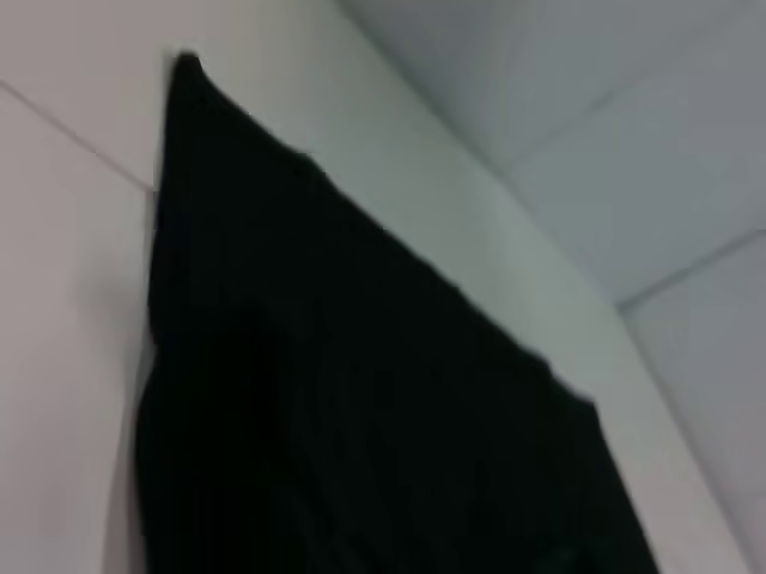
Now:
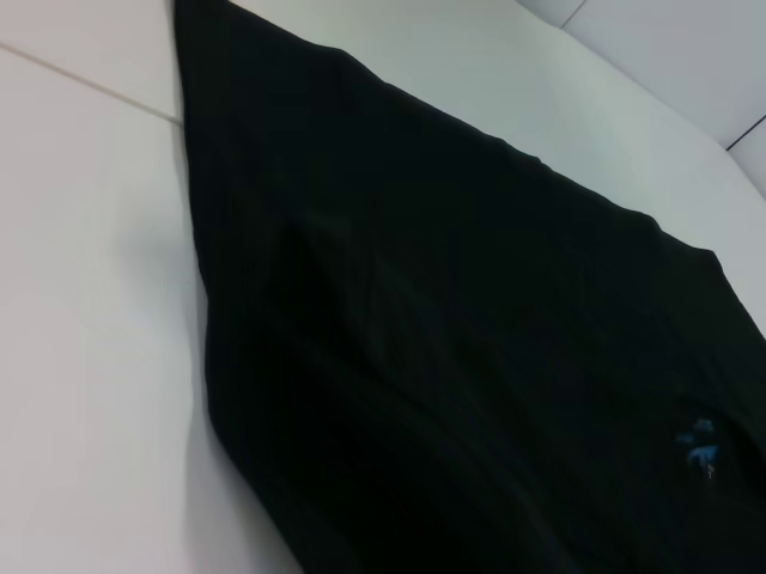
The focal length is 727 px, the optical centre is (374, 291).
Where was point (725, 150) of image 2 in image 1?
[618, 313]
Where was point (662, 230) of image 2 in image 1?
[552, 375]
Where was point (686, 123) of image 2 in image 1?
[588, 283]
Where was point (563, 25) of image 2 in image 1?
[500, 174]
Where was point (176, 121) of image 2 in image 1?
[151, 191]
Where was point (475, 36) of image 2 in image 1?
[422, 166]
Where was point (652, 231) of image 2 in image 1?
[544, 374]
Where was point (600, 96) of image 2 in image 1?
[519, 242]
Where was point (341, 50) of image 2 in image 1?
[306, 156]
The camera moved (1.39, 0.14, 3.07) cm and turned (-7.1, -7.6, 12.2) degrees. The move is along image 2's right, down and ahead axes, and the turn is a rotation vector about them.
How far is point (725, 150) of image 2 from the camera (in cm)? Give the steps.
Match in image 1: (618, 313)
Lens distortion: small
With the camera's turn undone = (618, 313) rotated by (7.1, 7.6, -12.2) degrees = (722, 156)
Disparity in y = 156 - 150 = 6 px, too small to triangulate
Depth by eye ≈ 112.0 cm
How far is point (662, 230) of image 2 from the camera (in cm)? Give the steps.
Match in image 1: (552, 375)
Lens distortion: small
With the camera's turn undone = (552, 375) rotated by (7.1, 7.6, -12.2) degrees = (662, 235)
Disparity in y = 235 - 230 = 5 px, too small to triangulate
Depth by eye ≈ 62.3 cm
